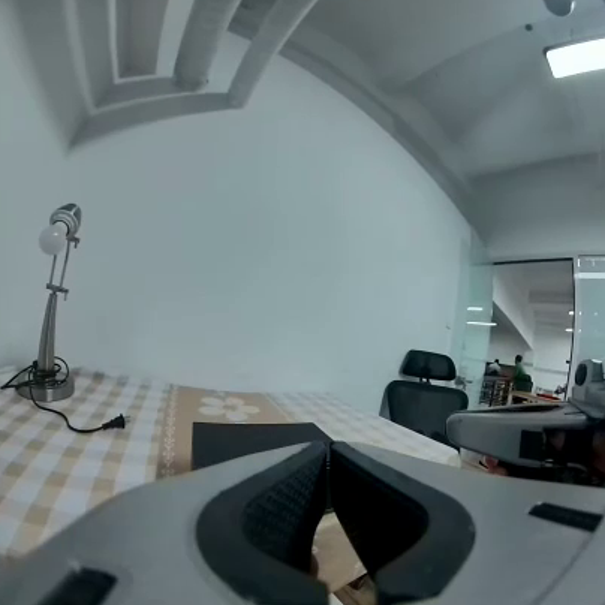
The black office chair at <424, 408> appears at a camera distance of 125.2 centimetres.
